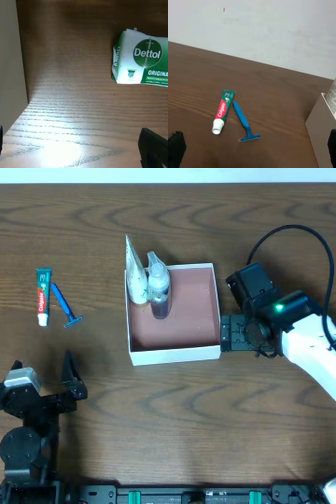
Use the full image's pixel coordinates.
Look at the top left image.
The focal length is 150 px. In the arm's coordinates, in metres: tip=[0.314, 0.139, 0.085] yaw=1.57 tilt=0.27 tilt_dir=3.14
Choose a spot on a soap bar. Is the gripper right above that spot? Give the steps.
Soap bar: at (158, 64)
Going straight down, the gripper lands at: (70, 99)
Offset right in the image ≈ 0.087 m
Offset up in the image ≈ 0.044 m
Image right, in the arm's axes = (cos(yaw), sin(yaw)) = (cos(1.57), sin(1.57)) = (0.001, 1.000)
Image up, in the arm's axes = (-sin(yaw), cos(yaw)) = (-1.000, 0.001)
Move = offset right × image right + offset up × image up = 0.087 × (0.001, 1.000) + 0.044 × (-1.000, 0.001) = (-0.044, 0.087) m
New position = tip + move = (0.314, 0.139) + (-0.044, 0.087) = (0.270, 0.226) m
Length of the move = √((-0.044)² + 0.087²) = 0.097 m
Lined up (within 0.02 m)? 0.097 ≥ 0.02, so no
